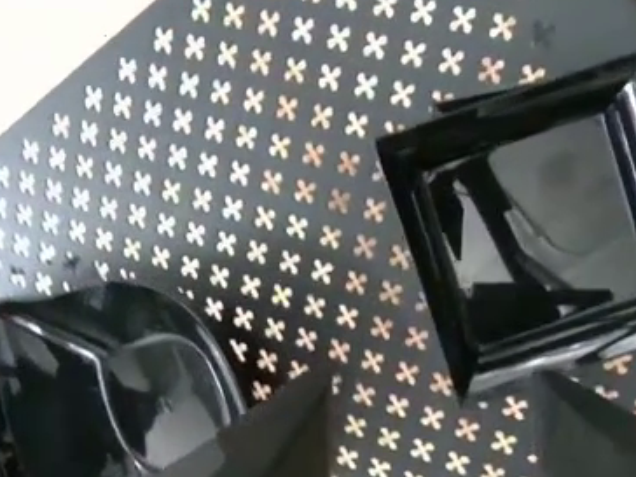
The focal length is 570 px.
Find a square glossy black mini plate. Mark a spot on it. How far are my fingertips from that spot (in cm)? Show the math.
Where the fingertips would meet: at (443, 399), depth ≈ 11.0 cm
Square glossy black mini plate: at (539, 179), depth ≈ 14.0 cm
Forward = object depth − fingertip depth = 14.0 − 11.0 = 3.0 cm
Right of the fingertips ≈ 2.7 cm
Down from the fingertips ≈ -4.9 cm
Distance = √(forward² + right² + down²) = √(3.0² + 2.7² + (-4.9)²) = 6.3 cm
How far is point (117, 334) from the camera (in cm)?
18.5
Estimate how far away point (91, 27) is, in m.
0.34
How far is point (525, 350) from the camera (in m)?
0.14
